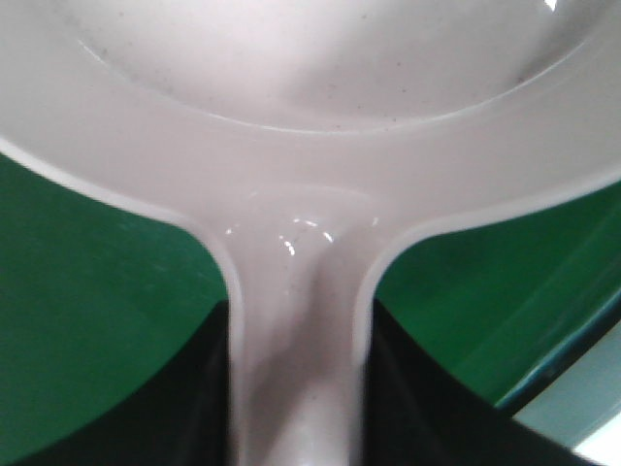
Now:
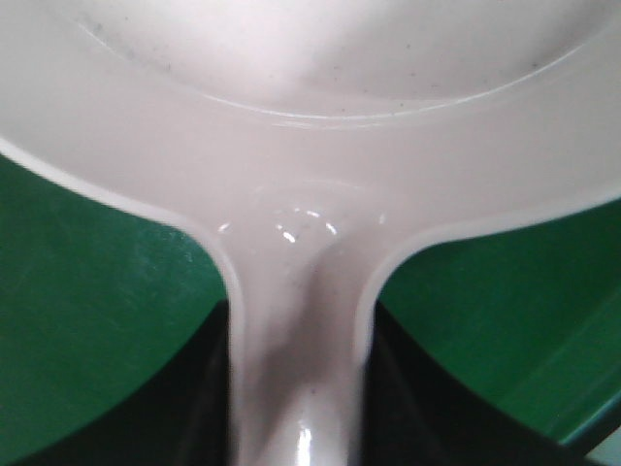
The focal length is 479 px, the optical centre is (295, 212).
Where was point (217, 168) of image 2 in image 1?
[227, 39]
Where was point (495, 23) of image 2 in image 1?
out of view
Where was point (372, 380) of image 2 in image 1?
on the gripper
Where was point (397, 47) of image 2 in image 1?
out of view
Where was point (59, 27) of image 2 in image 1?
out of view
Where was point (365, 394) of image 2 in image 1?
on the gripper
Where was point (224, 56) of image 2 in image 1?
out of view
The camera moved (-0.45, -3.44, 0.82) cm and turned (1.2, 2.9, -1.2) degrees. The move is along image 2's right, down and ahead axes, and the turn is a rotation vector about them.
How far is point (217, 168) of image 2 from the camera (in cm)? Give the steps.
Same point in image 1: (227, 39)
Lens distortion: small
Corrected for the turn = (227, 39) rotated by (-1.2, -2.9, 1.2) degrees = (206, 47)
Shift in y = 47 - 168 = -121 px
Pixels from centre = 47 - 212 = -165 px
Depth = (focal length * move down - pixels from centre * move ahead) / shift = (479 * (-3.44) - (-165) * 0.82) / (-121) = (-1647.76 - (-135.3)) / (-121) = -1512.46 / (-121) = 12.5 cm
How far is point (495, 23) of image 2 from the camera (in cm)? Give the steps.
Same point in image 1: out of view, so can't triangulate
Depth by eye ~ 11.6 cm
